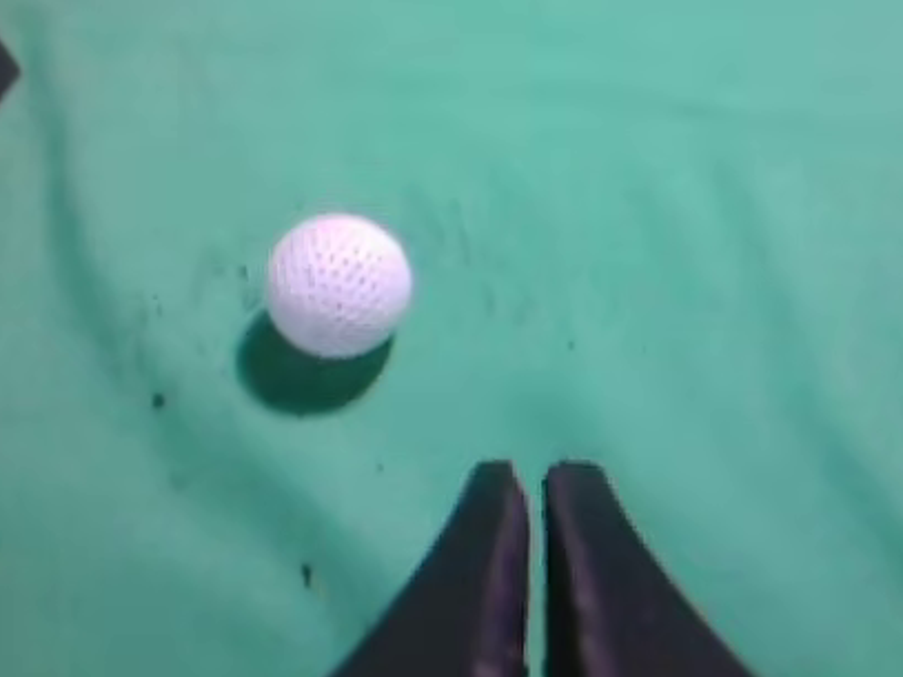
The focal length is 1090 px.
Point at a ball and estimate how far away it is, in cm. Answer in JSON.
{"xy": [340, 274], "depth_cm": 28.2}
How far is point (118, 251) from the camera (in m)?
0.327
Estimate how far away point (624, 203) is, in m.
0.332
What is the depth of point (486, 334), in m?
0.311
